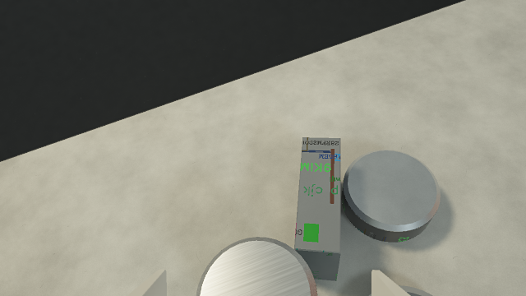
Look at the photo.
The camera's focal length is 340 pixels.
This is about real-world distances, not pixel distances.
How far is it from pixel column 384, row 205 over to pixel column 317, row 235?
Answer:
Approximately 85 millimeters
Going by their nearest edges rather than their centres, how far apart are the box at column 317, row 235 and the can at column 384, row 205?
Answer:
Approximately 4 millimeters
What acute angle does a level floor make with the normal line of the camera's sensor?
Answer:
Approximately 54 degrees
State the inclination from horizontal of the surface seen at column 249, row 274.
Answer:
Approximately 0 degrees
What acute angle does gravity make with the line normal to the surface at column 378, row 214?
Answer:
Approximately 0 degrees
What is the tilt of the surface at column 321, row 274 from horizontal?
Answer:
Approximately 90 degrees
